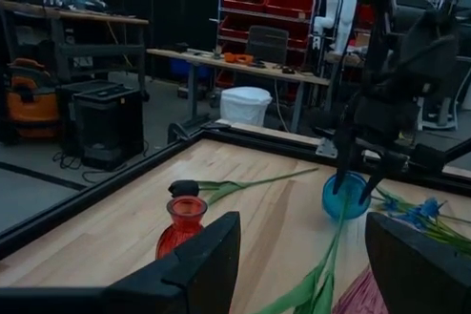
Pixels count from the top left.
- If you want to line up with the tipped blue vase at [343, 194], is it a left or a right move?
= right
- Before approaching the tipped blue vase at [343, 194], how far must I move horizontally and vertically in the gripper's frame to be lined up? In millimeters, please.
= 79 right; 119 down
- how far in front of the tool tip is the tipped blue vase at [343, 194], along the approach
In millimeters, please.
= 304
